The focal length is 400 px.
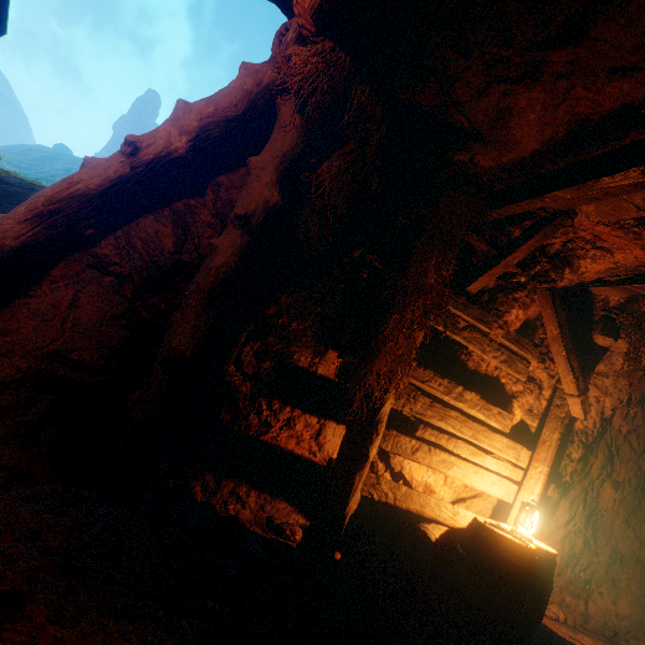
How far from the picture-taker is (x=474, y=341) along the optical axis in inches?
192

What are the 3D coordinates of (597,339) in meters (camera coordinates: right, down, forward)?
(3.44, 0.22, 5.12)

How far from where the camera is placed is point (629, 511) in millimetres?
6737

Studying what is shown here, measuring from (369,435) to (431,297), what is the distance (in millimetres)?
1475

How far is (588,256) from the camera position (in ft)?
14.7

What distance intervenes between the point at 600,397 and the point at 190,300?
19.6 ft

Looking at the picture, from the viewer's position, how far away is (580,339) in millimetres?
5273

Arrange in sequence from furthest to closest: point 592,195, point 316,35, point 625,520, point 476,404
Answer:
point 625,520
point 476,404
point 592,195
point 316,35

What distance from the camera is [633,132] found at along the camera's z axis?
10.7 feet

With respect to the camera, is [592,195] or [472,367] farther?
[472,367]

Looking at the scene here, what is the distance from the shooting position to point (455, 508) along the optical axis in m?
4.80

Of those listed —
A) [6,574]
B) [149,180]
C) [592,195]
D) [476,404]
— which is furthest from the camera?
[476,404]

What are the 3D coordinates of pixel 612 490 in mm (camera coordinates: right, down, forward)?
(4684, 2730, 6587)

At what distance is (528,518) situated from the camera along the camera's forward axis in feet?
16.2

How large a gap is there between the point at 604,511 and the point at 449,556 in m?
4.00

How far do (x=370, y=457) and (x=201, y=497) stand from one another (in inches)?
68.2

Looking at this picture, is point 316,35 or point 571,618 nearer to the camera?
point 316,35

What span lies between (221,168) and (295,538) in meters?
3.88

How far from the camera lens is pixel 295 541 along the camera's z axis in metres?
4.13

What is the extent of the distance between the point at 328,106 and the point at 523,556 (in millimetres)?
4377

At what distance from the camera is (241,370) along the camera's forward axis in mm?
4100

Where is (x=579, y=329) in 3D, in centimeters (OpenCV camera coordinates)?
(331, 10, 525)
